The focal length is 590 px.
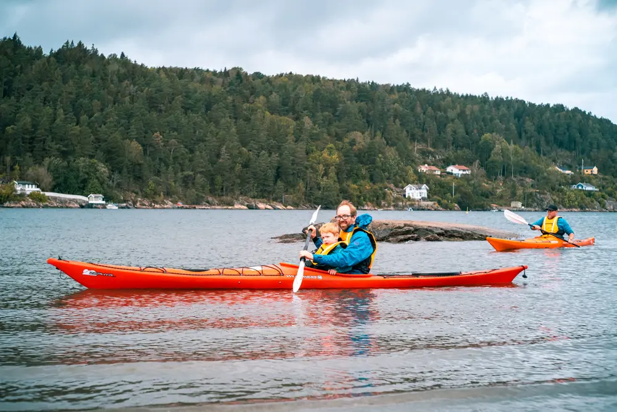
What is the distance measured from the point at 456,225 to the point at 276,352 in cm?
2747

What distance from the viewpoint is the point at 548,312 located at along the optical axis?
10.7 m

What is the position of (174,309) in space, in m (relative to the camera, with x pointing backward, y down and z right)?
(-10.63, 1.87, -2.42)

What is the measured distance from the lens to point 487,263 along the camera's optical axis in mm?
20562

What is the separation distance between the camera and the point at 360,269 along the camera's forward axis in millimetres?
13117

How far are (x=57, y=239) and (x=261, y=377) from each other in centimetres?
2710

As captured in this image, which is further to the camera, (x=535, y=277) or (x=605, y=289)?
(x=535, y=277)

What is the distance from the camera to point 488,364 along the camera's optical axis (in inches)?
277

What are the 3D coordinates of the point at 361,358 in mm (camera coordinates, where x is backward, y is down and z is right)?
(-7215, 1874, 649)

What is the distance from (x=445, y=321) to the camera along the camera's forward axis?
979 cm

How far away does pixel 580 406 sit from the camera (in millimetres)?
5602

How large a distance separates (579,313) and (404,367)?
5.28m

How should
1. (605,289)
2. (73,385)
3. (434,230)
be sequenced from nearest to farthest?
(73,385) < (605,289) < (434,230)

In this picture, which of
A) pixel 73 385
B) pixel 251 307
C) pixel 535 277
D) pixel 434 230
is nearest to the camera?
pixel 73 385

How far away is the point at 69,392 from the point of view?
574 centimetres

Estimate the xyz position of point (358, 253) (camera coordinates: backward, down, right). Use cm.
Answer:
(-1255, 102, 106)

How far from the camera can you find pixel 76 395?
565 centimetres

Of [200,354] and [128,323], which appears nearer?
[200,354]

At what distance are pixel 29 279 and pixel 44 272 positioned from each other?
1.45 metres

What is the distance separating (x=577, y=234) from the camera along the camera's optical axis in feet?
150

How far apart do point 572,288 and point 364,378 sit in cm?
938

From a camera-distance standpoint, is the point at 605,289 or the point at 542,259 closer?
the point at 605,289

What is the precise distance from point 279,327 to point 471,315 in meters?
3.59
